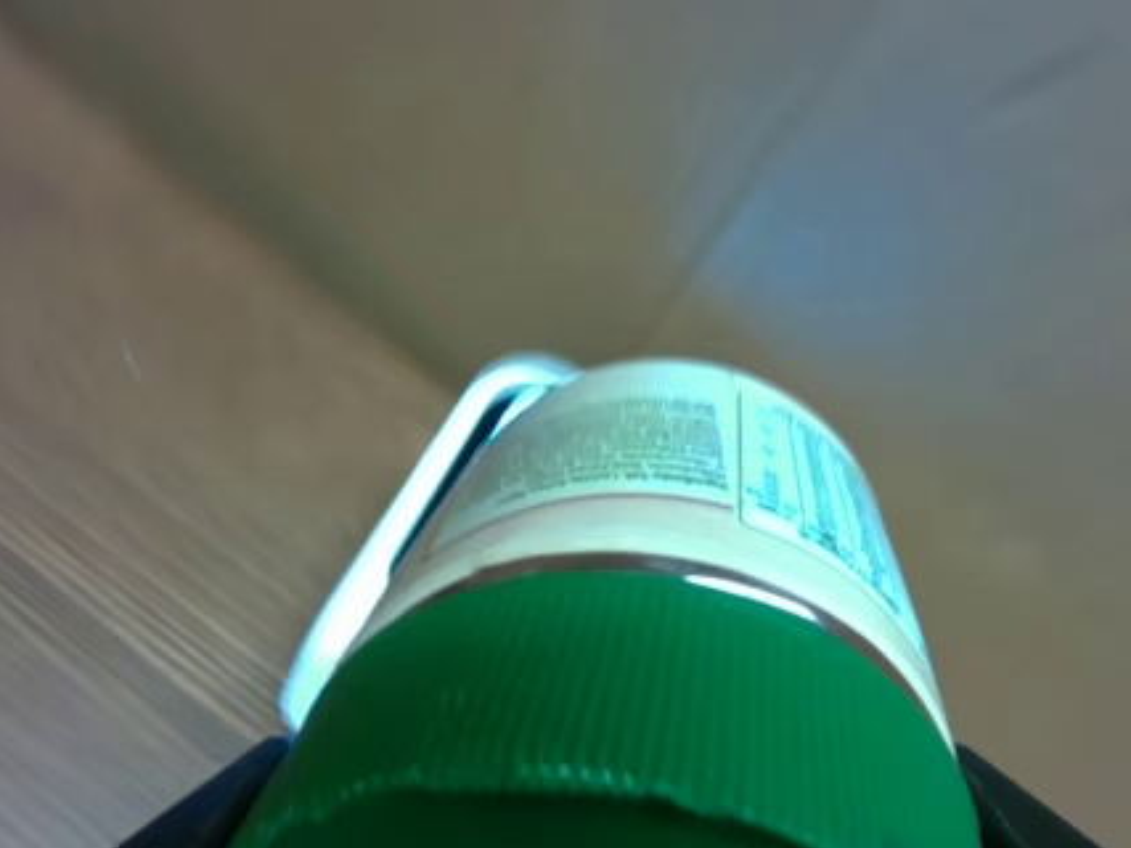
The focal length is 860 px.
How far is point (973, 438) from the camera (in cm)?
27.3
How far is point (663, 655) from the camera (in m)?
0.063
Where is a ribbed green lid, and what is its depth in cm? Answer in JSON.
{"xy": [613, 767], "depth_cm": 5.5}
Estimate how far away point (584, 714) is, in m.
0.059
